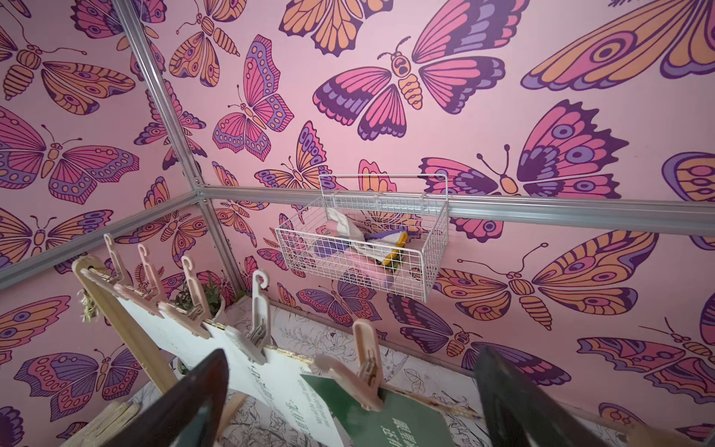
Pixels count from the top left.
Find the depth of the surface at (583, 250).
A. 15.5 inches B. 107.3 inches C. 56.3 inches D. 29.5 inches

A.

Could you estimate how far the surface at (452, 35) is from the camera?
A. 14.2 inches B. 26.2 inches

A.

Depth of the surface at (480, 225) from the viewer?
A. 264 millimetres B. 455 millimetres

B.

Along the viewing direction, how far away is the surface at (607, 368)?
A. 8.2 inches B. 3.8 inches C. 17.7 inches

C.

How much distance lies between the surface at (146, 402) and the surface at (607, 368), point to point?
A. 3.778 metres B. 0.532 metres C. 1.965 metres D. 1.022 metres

D.

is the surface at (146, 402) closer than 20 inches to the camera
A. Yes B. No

B.

